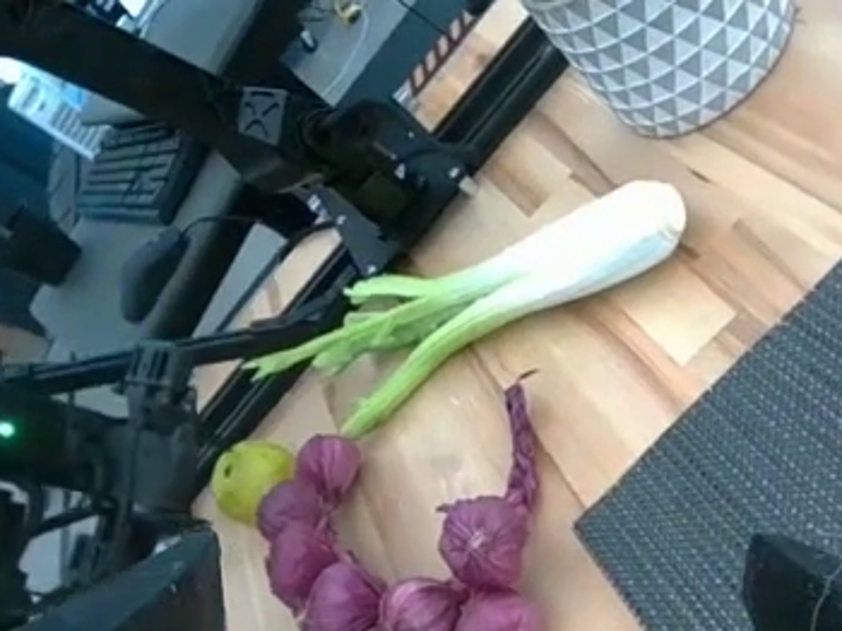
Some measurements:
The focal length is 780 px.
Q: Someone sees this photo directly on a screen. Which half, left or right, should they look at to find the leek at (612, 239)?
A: Right
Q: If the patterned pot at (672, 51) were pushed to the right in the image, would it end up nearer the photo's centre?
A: No
